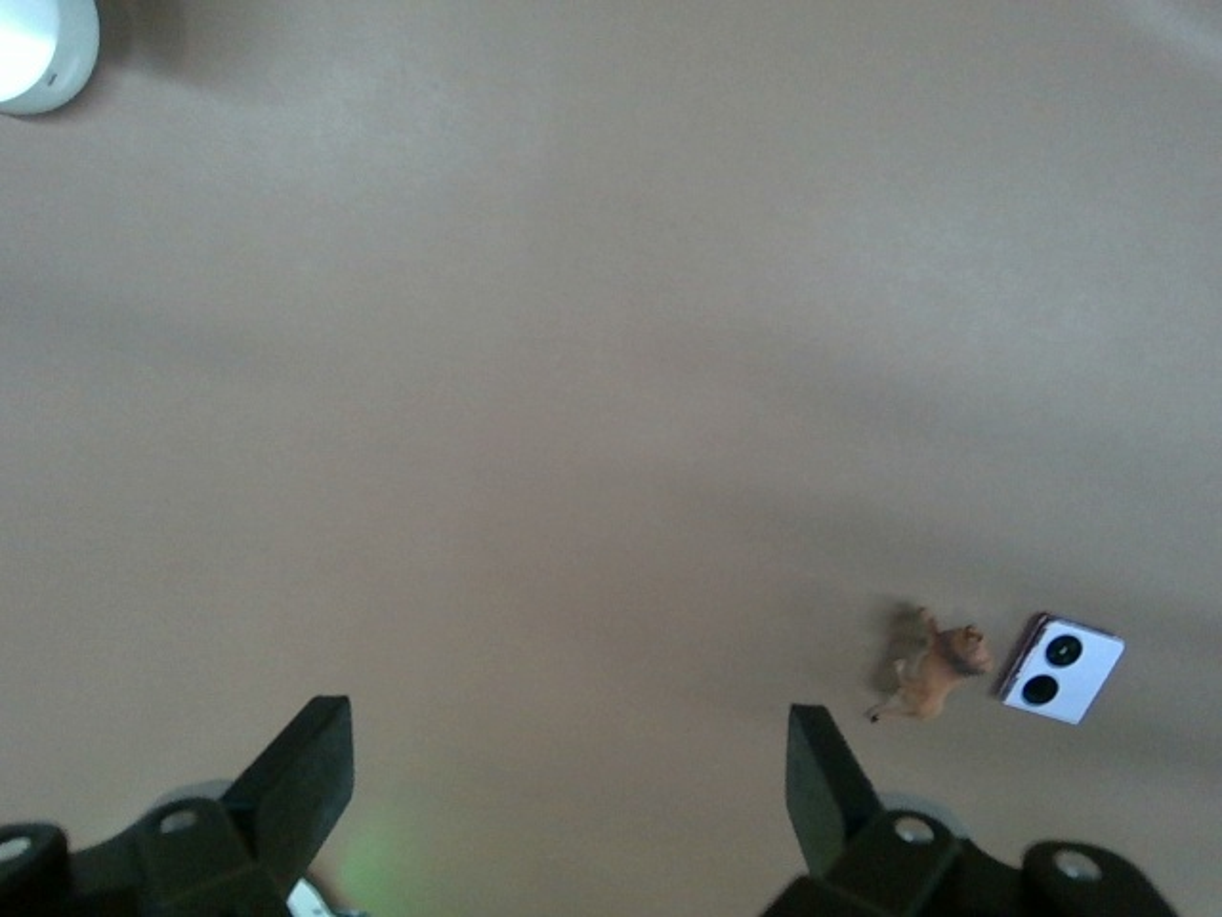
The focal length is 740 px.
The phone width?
Around 83 mm across.

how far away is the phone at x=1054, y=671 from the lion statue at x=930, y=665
They're about 128 mm apart.

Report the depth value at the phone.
Somewhere near 616 mm.

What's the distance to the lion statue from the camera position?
It's 578 mm away.

